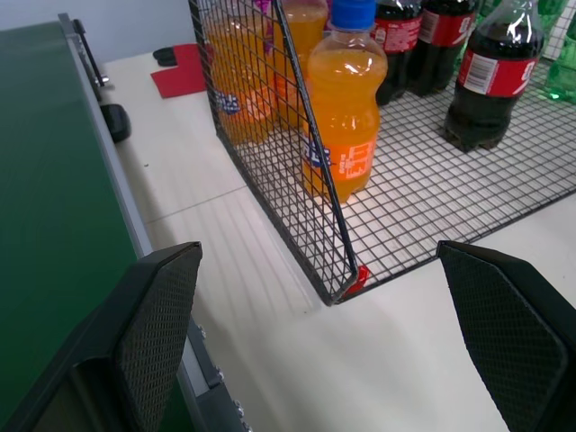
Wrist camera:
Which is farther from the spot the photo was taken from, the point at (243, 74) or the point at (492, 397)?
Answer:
the point at (243, 74)
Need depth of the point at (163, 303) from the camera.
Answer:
about 7.7 cm
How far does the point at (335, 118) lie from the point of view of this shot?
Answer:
about 26.3 cm
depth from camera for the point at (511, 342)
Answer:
about 7.1 cm
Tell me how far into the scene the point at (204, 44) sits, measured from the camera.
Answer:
about 32.8 cm
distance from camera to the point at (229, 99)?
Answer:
about 34.3 cm
